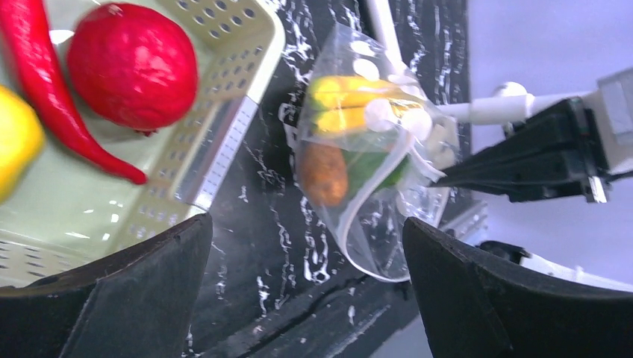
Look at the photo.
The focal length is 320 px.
The correct sideways move for the gripper to avoid the bright red pepper is to the right.
The horizontal direction the dark red round fruit at (133, 66) must move in the image to reach the bright red pepper is left.
Relative to the pale green basket at (75, 215), the dark red round fruit at (133, 66) is, in the camera's directions, 64mm right, 85mm up and 44mm back.
